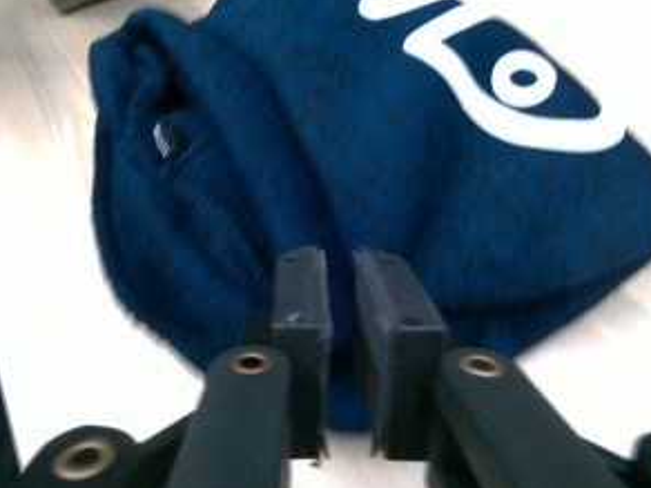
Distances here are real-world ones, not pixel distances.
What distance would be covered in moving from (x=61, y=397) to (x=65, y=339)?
0.023 m

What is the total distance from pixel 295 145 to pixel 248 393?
3.80 inches

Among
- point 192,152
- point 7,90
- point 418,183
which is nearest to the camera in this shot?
point 418,183

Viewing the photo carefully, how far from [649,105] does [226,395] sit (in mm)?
253

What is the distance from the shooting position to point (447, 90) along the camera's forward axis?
0.160 metres

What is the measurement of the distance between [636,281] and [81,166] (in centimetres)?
24.5

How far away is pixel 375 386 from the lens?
0.079 meters

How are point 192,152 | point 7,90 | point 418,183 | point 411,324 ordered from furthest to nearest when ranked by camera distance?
point 7,90 → point 192,152 → point 418,183 → point 411,324

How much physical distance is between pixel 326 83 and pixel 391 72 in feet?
0.071

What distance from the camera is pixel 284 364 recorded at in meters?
0.068

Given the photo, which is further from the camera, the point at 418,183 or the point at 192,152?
the point at 192,152

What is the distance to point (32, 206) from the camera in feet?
0.715

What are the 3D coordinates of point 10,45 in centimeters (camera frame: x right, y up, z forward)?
(-20.6, 13.0, 30.1)

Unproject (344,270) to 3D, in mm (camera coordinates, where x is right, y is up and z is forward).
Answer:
(5, -7, 126)

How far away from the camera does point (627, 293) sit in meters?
0.182

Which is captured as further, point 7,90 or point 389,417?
point 7,90

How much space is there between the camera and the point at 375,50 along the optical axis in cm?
16.5

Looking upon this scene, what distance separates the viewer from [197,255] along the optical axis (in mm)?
144

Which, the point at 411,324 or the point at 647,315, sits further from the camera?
the point at 647,315

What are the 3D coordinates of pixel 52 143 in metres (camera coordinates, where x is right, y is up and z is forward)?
(-0.142, 0.052, 0.242)

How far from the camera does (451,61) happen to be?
16.6cm

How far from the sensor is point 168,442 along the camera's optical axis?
0.196 feet

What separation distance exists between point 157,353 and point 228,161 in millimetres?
77
